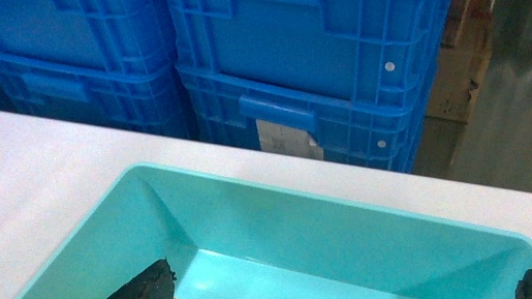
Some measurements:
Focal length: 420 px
Input: Horizontally, is the gripper to the left or right of the box at (x=290, y=275) in the frame?
Output: Right.
Input: Hey, if I nudge the gripper 50 cm forward, are the fingertips going to end up past the box at (x=290, y=275)? (Y/N)
Output: Y.
